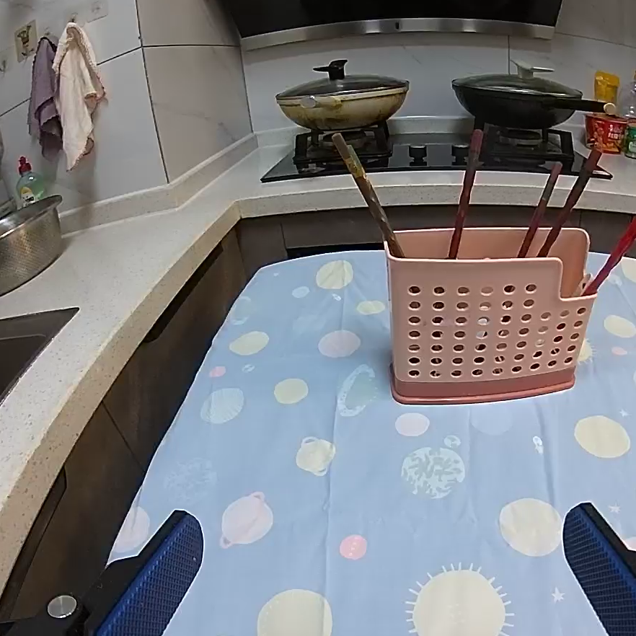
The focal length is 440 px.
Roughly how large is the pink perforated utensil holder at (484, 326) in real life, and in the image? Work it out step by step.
Real span ≈ 15.8 cm
Edges: (489, 227), (496, 400)
Span in pixels = √((496 − 489)² + (400 − 227)²) = 173 px
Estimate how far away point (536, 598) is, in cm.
26.0
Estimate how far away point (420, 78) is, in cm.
107.4
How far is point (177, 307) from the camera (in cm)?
58.2
